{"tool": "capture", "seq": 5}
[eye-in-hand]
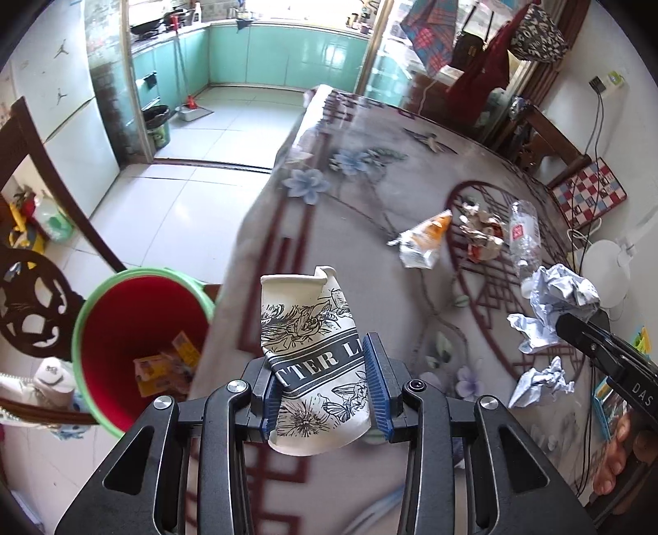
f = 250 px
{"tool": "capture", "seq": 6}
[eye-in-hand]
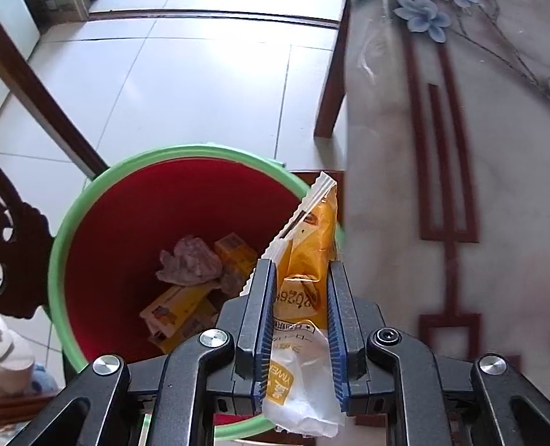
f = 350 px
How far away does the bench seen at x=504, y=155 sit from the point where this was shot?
Roughly 21.3 centimetres
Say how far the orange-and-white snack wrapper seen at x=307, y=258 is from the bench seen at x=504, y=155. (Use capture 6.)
Roughly 19.2 centimetres
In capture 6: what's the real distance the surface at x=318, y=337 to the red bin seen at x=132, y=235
Roughly 28.4 centimetres
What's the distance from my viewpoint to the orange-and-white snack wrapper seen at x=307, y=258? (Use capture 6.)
Roughly 11.8 centimetres
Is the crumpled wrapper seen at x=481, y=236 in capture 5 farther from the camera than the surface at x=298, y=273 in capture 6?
Yes
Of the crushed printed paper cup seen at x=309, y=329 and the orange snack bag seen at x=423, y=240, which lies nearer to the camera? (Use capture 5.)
The crushed printed paper cup
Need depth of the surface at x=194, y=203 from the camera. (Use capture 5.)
Roughly 118.0 centimetres
